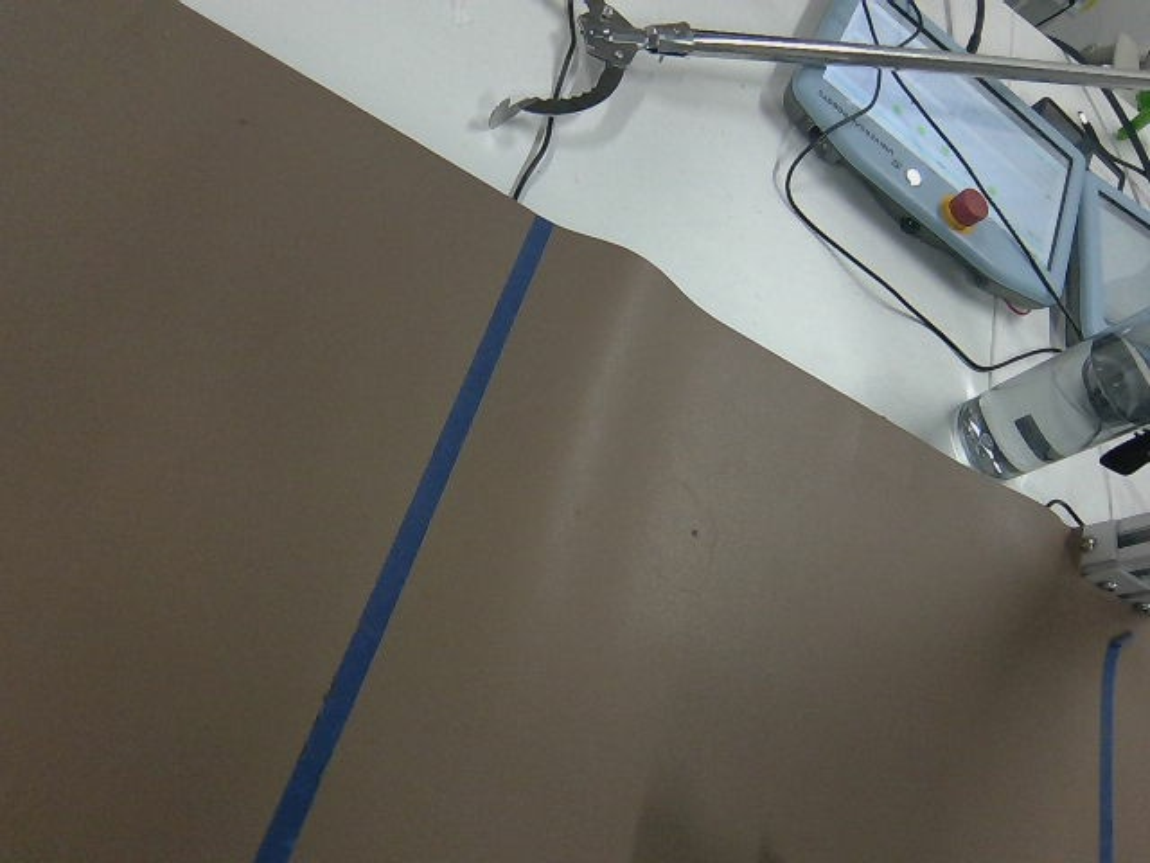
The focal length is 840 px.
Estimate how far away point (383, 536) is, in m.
0.320
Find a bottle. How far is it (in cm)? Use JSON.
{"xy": [1084, 396], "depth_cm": 55.6}
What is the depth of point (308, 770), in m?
0.283
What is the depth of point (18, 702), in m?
0.254
